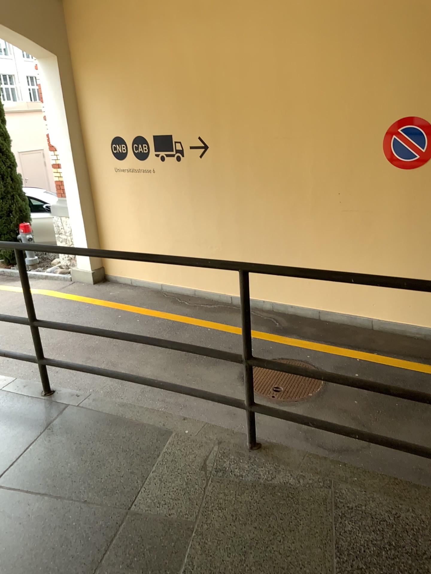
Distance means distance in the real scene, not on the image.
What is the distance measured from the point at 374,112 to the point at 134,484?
14.1ft

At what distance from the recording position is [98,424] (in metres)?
2.55

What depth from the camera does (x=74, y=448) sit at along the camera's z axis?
2.37 m

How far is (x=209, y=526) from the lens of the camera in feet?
6.16

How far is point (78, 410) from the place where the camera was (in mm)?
2689

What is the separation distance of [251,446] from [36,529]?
0.99 meters

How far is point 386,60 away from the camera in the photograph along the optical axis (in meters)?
4.59

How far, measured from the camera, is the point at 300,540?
1796 millimetres

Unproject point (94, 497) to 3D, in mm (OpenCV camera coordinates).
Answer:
(-517, 935, 2055)

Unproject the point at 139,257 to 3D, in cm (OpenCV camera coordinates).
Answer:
(-36, -11, 226)

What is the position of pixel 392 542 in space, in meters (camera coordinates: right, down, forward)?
(0.66, 0.97, 1.76)

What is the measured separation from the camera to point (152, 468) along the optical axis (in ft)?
7.24

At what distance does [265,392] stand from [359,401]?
0.83 m

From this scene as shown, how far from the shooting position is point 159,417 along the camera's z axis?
2605mm

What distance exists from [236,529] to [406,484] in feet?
2.51

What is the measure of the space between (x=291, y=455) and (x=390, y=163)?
3572 mm

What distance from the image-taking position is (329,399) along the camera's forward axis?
4125 mm
